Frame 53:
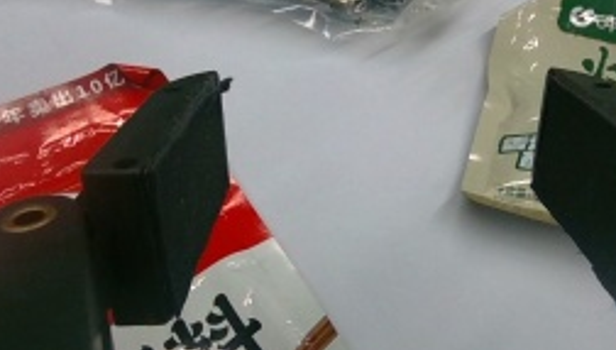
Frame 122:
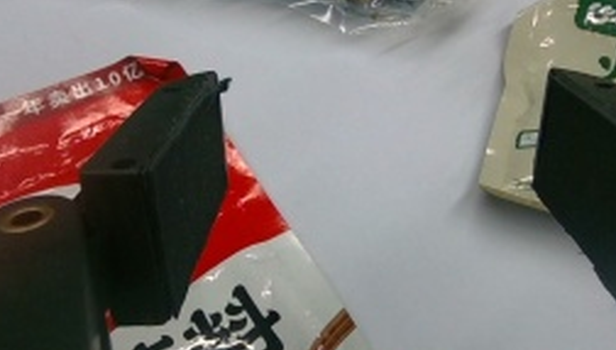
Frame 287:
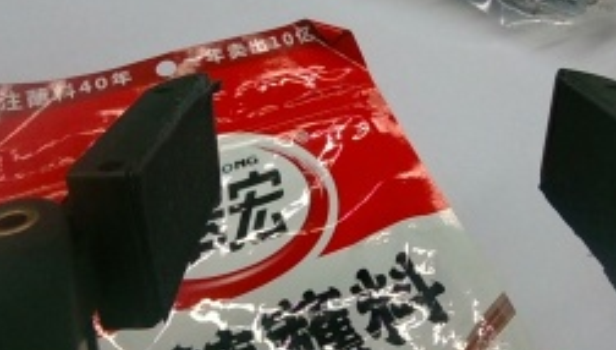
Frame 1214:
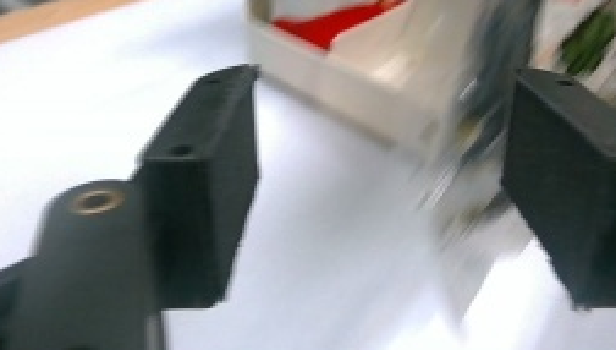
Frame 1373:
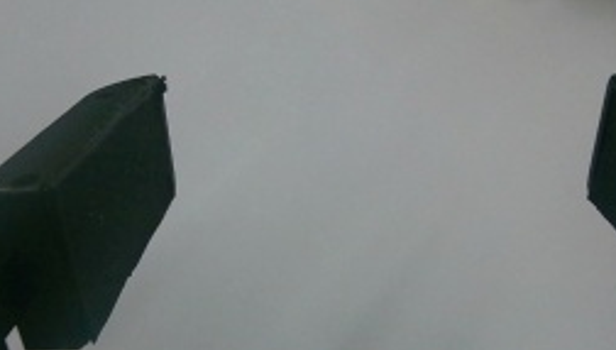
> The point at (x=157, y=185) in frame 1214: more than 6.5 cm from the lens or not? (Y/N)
Y
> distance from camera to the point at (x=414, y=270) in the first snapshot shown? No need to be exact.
19 cm
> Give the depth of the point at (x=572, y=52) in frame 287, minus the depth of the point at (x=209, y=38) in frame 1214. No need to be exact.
-23 cm
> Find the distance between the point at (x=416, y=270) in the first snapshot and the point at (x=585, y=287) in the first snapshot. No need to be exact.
6 cm
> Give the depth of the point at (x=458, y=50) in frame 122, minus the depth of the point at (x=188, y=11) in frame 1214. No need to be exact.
-25 cm
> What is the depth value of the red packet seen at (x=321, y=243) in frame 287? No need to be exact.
18 cm
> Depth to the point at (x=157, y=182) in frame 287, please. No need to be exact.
8 cm
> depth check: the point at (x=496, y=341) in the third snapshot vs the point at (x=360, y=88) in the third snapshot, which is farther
The point at (x=360, y=88) in the third snapshot
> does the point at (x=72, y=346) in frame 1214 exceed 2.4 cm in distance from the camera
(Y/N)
Y
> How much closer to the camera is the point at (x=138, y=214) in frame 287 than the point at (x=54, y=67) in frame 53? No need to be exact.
18 cm
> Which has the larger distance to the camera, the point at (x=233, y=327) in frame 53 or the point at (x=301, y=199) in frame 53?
The point at (x=301, y=199) in frame 53
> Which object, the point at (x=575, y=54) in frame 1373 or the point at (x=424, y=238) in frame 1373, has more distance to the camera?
The point at (x=575, y=54) in frame 1373
